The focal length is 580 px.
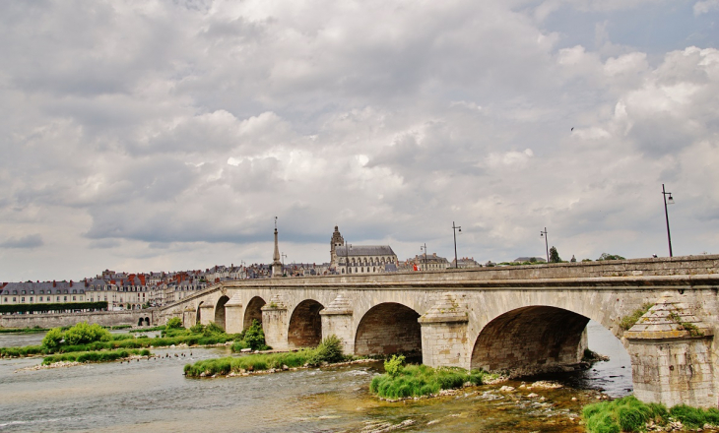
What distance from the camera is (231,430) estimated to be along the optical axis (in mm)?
19141

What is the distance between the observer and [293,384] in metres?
27.1

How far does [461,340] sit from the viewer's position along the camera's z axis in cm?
2258

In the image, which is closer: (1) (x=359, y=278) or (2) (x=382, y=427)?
(2) (x=382, y=427)

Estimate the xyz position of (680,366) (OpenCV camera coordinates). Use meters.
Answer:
(7.65, 3.59, 13.87)

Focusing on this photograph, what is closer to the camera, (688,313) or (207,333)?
(688,313)

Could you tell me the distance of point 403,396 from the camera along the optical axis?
2150 cm

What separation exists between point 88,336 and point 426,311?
35.8 meters

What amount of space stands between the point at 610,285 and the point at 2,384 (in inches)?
1275

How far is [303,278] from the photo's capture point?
41562 mm

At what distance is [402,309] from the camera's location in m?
31.6

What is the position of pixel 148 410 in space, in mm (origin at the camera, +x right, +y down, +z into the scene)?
(-8569, 7890, 23562)

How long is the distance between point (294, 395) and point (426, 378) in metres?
5.99

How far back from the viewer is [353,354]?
1277 inches

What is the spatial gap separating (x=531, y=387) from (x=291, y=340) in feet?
80.7

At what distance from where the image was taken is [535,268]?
63.7ft

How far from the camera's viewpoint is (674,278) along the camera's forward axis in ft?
47.5

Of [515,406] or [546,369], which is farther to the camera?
[546,369]

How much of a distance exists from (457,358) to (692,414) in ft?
33.1

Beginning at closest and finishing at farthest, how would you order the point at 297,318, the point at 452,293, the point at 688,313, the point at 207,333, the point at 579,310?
the point at 688,313 → the point at 579,310 → the point at 452,293 → the point at 297,318 → the point at 207,333

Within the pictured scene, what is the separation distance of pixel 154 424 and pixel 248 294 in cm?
3404

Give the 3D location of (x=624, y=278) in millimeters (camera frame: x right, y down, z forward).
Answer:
(7218, 1701, 15797)

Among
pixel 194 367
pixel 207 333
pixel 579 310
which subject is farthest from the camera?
pixel 207 333
